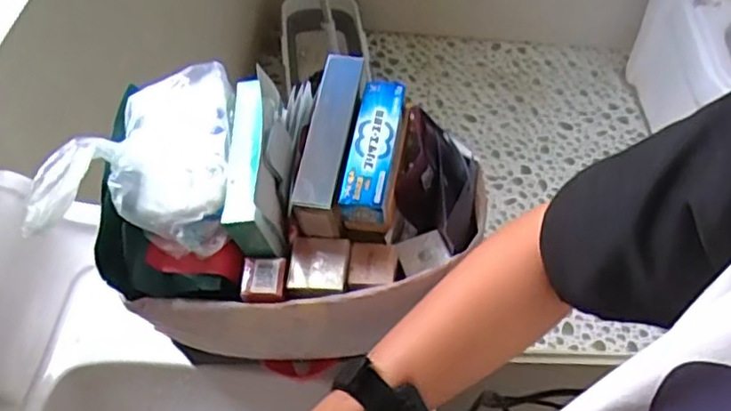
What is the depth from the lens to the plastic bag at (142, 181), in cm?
45.7
